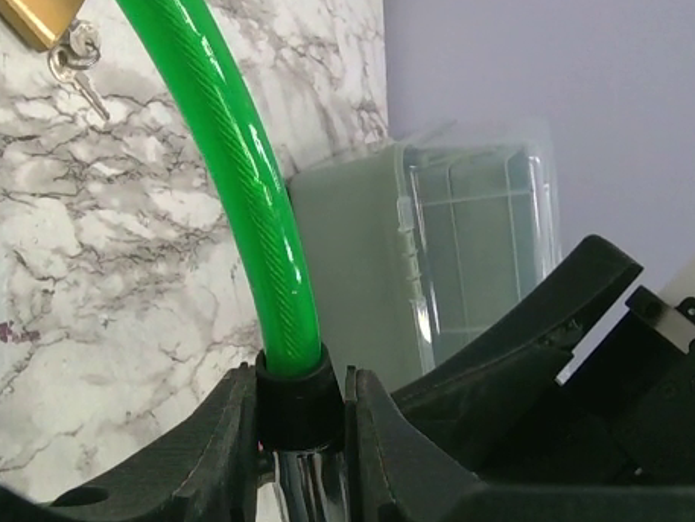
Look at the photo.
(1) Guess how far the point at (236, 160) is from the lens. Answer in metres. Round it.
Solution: 0.11
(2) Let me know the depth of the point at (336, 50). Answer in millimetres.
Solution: 676
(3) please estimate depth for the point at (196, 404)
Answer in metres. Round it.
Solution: 0.39
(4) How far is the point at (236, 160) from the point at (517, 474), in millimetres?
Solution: 164
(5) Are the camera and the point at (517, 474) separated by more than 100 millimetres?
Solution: yes
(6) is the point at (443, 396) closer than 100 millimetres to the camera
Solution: no
